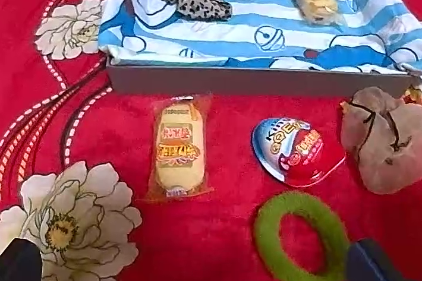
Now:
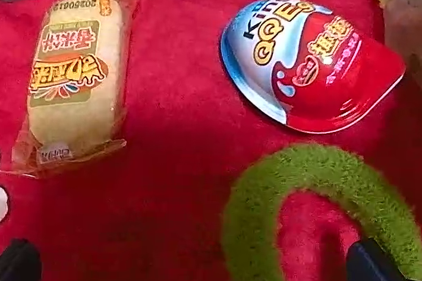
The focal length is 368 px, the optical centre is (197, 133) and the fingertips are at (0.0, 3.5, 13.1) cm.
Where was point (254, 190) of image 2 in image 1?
[269, 212]
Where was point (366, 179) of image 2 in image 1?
[321, 209]
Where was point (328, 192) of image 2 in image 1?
[303, 214]
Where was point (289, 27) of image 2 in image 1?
[288, 136]
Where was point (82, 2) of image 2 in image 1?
[180, 110]
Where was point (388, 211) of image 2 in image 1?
[331, 224]
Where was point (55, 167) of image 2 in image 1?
[173, 198]
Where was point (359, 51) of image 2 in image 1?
[321, 148]
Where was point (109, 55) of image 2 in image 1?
[199, 144]
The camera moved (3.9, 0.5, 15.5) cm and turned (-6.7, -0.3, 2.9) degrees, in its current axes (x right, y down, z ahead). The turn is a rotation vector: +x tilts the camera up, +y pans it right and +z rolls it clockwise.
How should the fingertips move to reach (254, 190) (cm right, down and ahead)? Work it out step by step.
Same point in image 1: (269, 212)
Lens distortion: too large to triangulate
Depth by eye ≈ 12.4 cm
Right of the camera = (x - centre x) × depth / focal length = (254 - 197) × 12.4 / 368 = 1.9 cm
Down from the camera = (y - centre y) × depth / focal length = (190 - 133) × 12.4 / 368 = 1.9 cm
Offset = (right, down, depth) - fingertips = (1.9, 1.9, 12.4) - (0.0, 3.5, 13.1) = (1.9, -1.6, -0.7) cm
If I closed now, would that point be between the fingertips? maybe
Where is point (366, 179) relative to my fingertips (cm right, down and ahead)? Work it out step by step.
Same point in image 1: (321, 209)
Lens distortion: large, but it has little effect on this depth
With the camera's turn undone = (321, 209) rotated by (6.7, 0.3, -2.9) degrees = (324, 159)
Parallax in x = 324 - 366 = -42 px
Pixels from centre = 324 - 197 = 127 px
Depth = (focal length × move right - pixels from centre × move ahead) / parallax = (368 × 3.9 - 127 × 15.5) / (-42) = (1435.2 - 1968.5) / (-42) = -533.3 / (-42) = 12.7 cm
Right of the camera ≈ 6.3 cm
Down from the camera ≈ 1.7 cm
Offset = (right, down, depth) - fingertips = (6.3, 1.7, 12.7) - (0.0, 3.5, 13.1) = (6.3, -1.8, -0.4) cm
If I closed now, would that point be between the fingertips? no
